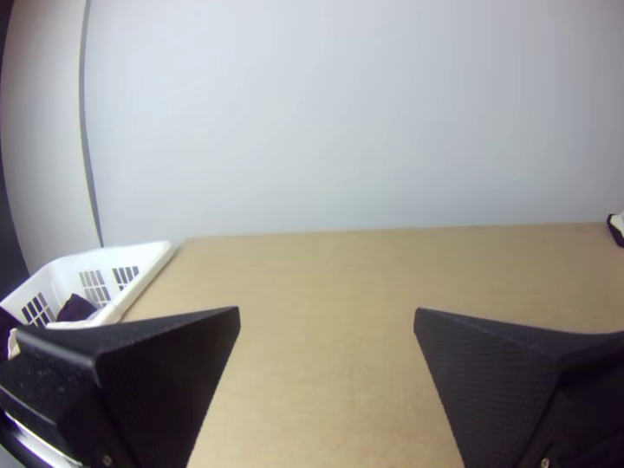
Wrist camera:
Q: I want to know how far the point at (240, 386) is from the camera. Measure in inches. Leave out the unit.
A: 8.3
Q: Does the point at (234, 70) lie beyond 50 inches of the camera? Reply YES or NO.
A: NO
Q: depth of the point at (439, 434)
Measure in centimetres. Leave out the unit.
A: 15.6
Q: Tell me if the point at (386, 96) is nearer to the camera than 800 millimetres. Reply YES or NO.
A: YES
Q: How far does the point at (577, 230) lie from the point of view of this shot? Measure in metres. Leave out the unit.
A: 0.475
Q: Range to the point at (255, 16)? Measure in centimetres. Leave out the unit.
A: 50.2
